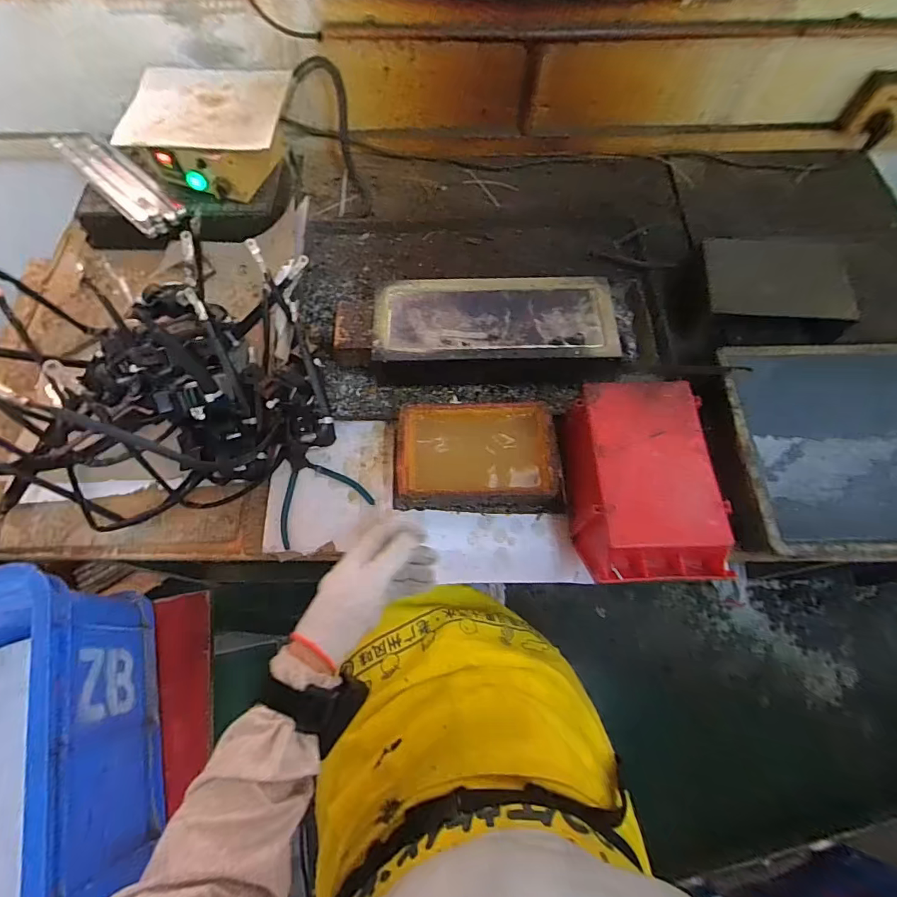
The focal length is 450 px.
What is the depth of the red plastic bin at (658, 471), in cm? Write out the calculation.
Endpoints: (642, 381), (642, 582)
Physical size ≈ 24.8 cm
Size in the image = 582 - 381 = 201 px
Distance = focal length * physical size / size in the image = 450 * 24.8 / 201 = 55.5 cm
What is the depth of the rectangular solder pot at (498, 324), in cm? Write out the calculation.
Endpoints: (372, 332), (618, 328)
Physical size ≈ 36.9 cm
Size in the image = sqrt((618 - 372)^2 + (332 - 328)^2) = 246 px
Distance = focal length * physical size / size in the image = 450 * 36.9 / 246 = 67.5 cm
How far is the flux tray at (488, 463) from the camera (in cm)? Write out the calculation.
Endpoints: (394, 457), (559, 457)
Physical size ≈ 22.3 cm
Size in the image = 559 - 394 = 165 px
Distance = focal length * physical size / size in the image = 450 * 22.3 / 165 = 60.8 cm
